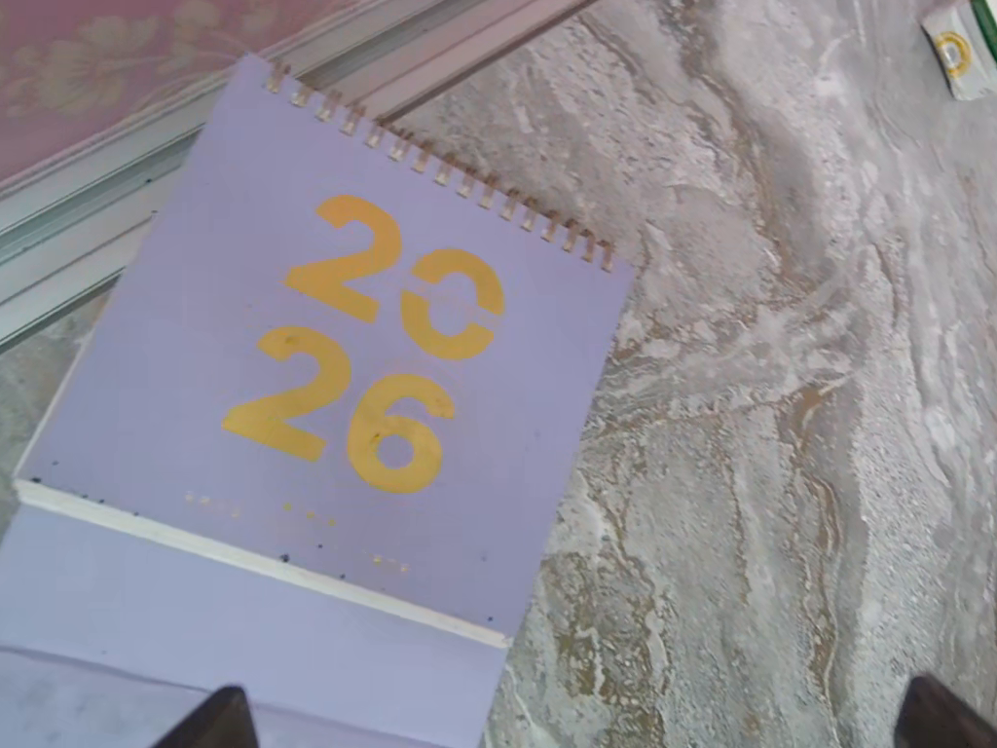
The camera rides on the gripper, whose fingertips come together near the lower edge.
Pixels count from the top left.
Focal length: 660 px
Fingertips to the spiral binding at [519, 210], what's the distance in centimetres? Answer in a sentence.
From the fingertips, the distance to the spiral binding comes to 17.5 cm.
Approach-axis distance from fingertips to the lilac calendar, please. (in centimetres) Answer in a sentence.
Along the tool axis, the lilac calendar sits beyond the tool tip by 9.9 cm.
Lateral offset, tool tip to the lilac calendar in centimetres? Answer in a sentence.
The off-center distance of the lilac calendar from the gripper centerline is 8.8 cm to the left.
